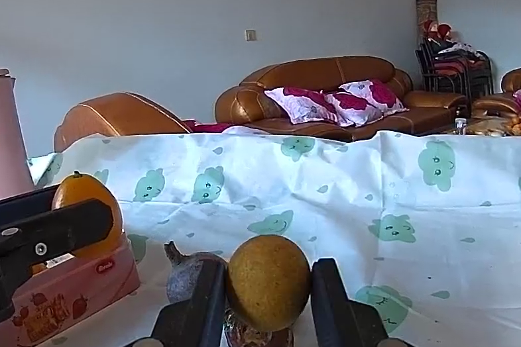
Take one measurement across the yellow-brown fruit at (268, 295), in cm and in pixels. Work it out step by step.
Physical span ≈ 2.9 cm
Endpoints: (268, 235), (268, 332)
Span in the image = 332 − 235 = 97 px
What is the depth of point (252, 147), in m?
0.529
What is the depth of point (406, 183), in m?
0.437
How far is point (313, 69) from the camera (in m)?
3.223
